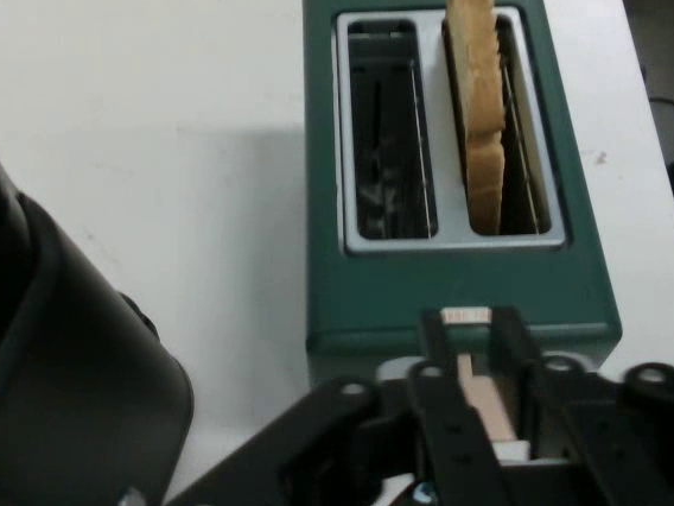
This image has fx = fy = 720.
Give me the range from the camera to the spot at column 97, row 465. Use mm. 318 mm
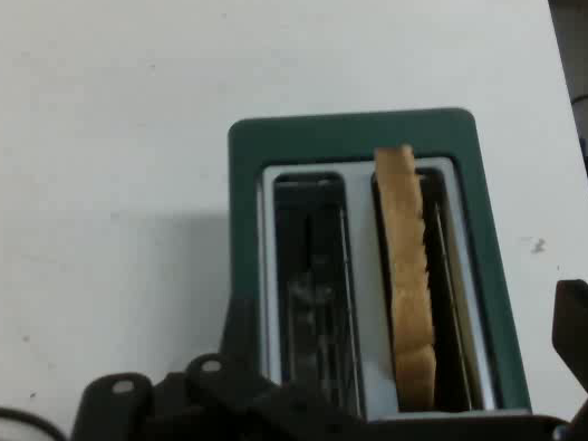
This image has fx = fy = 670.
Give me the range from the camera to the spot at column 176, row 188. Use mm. 516 mm
